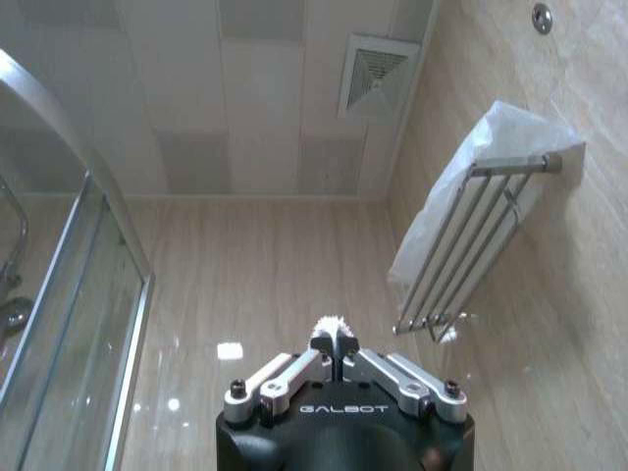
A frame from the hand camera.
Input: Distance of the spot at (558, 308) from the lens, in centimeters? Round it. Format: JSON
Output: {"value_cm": 65}
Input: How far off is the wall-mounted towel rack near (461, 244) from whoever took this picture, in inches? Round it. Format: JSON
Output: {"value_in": 31}
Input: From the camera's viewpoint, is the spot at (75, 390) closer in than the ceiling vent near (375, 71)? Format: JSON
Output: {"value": true}
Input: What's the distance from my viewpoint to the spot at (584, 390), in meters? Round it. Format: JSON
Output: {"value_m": 0.60}
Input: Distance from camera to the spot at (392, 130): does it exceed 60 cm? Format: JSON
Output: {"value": true}
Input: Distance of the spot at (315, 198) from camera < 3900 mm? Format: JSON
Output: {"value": true}
